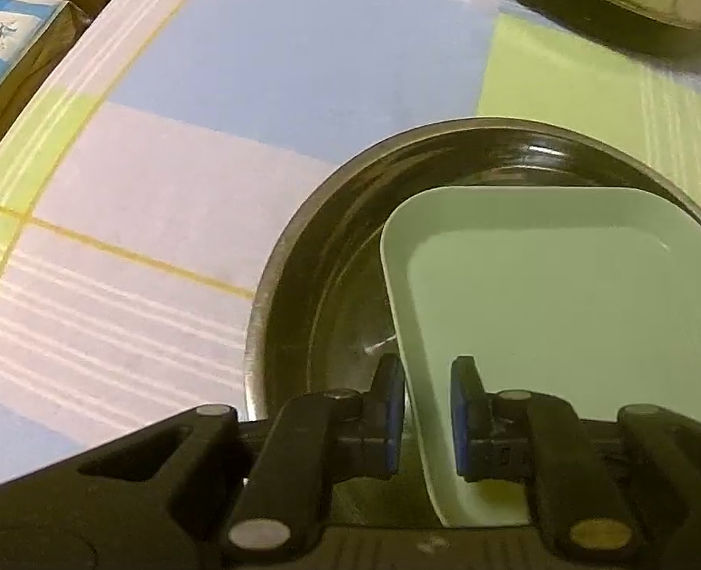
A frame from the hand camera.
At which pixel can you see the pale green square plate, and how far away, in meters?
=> (x=570, y=309), 0.192 m
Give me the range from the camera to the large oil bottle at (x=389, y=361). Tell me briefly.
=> I can't answer that: there isn't a large oil bottle in the photo.
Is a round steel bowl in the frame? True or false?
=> True.
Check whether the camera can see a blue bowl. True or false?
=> False.
